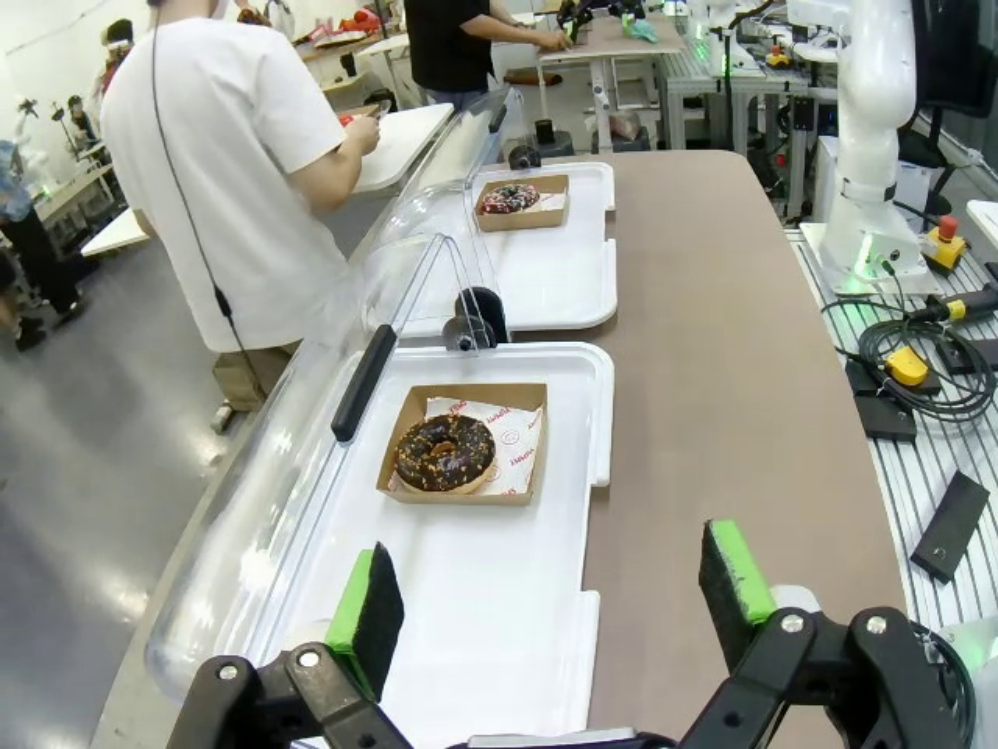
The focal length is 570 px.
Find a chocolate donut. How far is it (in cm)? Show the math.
Position in the image: (445, 453)
Edge pixels: (396, 454), (495, 454)
Apparent span = 495 - 396 = 99 px
Actual span ≈ 9.0 cm
Distance = focal length · actual span / apparent span = 570 · 9.0 / 99 = 51.8 cm
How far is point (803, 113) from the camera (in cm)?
210.1
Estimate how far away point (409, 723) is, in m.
0.354
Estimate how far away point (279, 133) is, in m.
0.726
